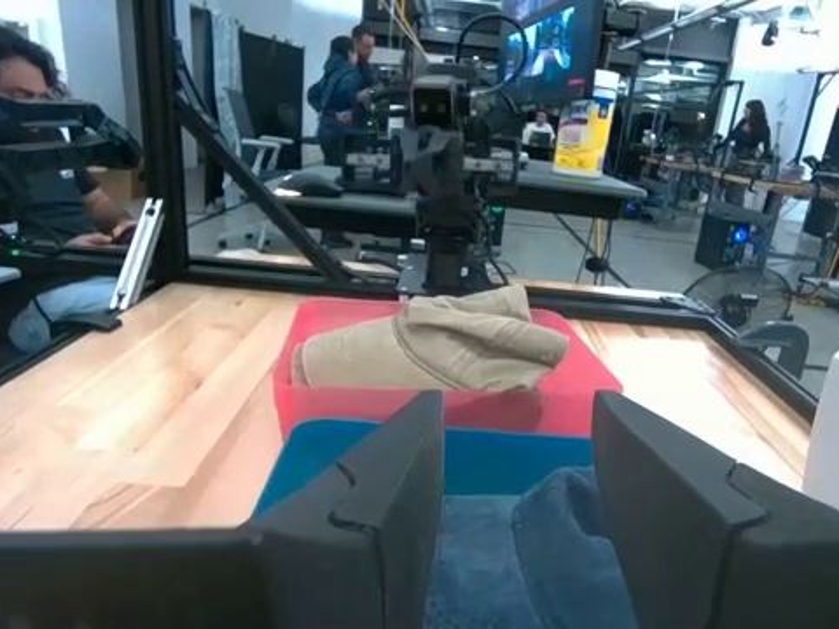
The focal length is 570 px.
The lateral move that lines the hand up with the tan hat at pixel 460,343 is 19mm to the left.
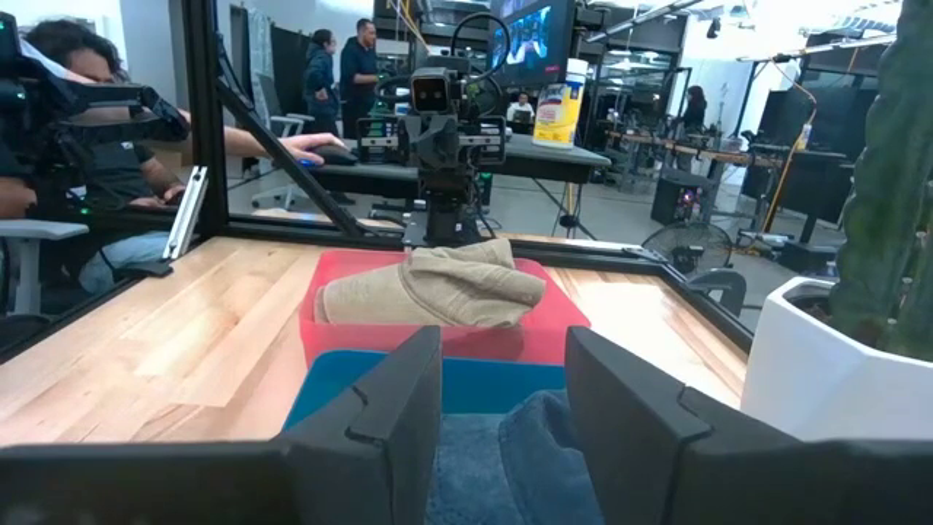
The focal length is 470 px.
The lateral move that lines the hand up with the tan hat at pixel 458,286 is 16mm to the left.
